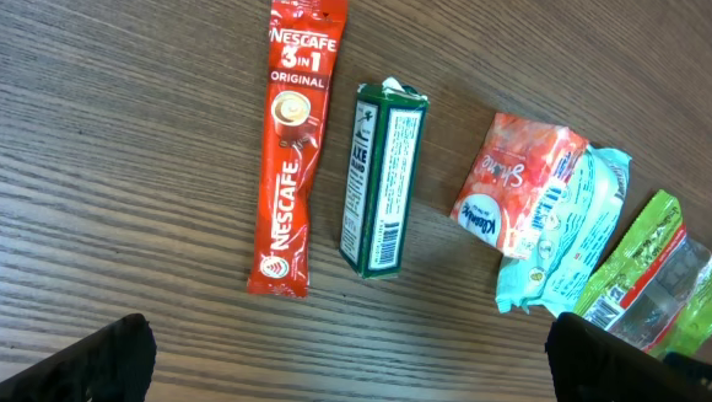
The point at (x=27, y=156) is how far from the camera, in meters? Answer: 0.165m from the camera.
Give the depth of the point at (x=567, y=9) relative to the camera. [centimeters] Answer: 23.8cm or so.
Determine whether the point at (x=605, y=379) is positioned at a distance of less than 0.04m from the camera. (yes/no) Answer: No.
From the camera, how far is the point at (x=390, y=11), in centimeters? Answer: It's about 19.9cm away.
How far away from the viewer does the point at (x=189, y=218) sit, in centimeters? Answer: Roughly 19.9cm from the viewpoint.
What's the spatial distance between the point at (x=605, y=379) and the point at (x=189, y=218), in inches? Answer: About 7.1in, straight-line.
